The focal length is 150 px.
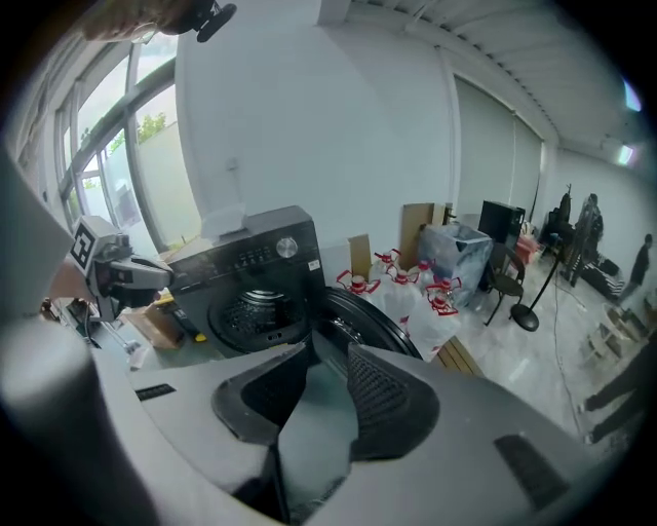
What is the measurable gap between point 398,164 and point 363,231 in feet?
2.091

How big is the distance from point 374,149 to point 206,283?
132.9 cm

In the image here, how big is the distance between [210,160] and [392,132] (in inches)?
54.77

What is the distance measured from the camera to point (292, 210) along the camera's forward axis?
722mm

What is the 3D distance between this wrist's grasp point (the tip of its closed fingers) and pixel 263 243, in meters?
0.401

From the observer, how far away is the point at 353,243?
1.316 m

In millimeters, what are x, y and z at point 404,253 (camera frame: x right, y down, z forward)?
(789, -117, 1481)

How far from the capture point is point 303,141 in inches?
35.71

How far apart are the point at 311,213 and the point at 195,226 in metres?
1.250

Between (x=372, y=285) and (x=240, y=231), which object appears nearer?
(x=240, y=231)

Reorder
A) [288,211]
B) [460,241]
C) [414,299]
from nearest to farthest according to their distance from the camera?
1. [288,211]
2. [414,299]
3. [460,241]

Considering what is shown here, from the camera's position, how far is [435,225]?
1.276m

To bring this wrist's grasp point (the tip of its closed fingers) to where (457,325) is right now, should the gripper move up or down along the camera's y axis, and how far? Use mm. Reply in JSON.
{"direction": "down", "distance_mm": 240}

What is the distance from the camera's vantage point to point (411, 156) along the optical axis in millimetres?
1046

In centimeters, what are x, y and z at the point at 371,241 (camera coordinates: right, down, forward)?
(39.5, -20.8, 137.1)

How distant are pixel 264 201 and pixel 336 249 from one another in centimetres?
64.9

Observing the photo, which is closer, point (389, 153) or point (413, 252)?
point (389, 153)

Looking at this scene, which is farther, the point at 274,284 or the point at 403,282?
the point at 403,282

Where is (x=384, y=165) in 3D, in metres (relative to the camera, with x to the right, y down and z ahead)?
(0.450, -0.784, 1.065)

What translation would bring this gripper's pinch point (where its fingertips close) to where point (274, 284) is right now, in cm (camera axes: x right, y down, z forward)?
(-17.5, 1.3, 40.7)

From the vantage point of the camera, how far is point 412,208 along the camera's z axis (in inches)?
49.15

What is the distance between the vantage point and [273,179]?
3.292ft

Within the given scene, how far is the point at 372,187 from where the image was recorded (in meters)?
1.138

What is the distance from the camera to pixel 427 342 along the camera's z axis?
0.678m

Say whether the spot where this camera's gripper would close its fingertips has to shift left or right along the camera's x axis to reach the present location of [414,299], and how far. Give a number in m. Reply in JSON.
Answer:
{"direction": "right", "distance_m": 0.507}

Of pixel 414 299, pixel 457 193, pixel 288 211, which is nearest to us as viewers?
pixel 288 211

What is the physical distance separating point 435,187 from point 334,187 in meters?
0.989
